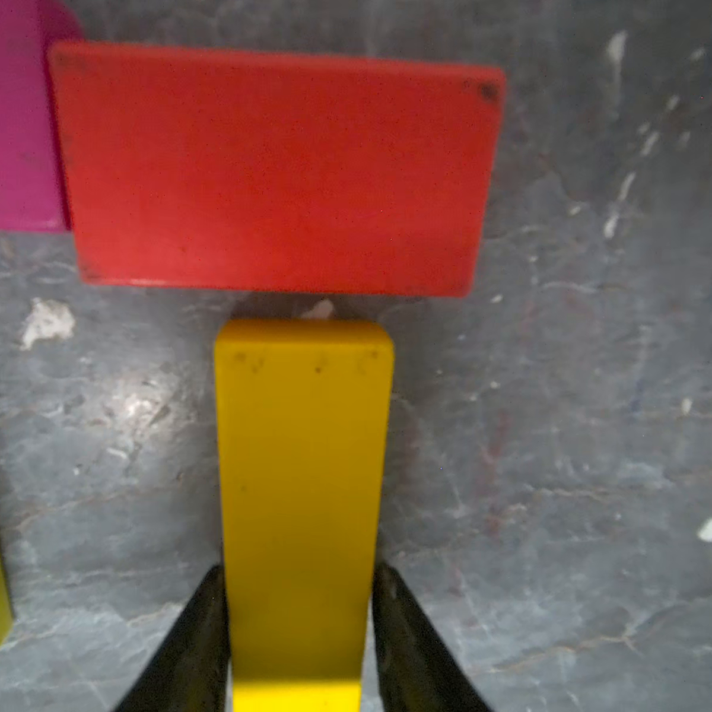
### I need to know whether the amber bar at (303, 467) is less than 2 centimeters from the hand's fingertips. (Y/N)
N

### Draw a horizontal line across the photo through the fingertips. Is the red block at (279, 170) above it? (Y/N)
Y.

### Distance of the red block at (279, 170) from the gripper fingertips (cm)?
8.5 centimeters in a straight line.

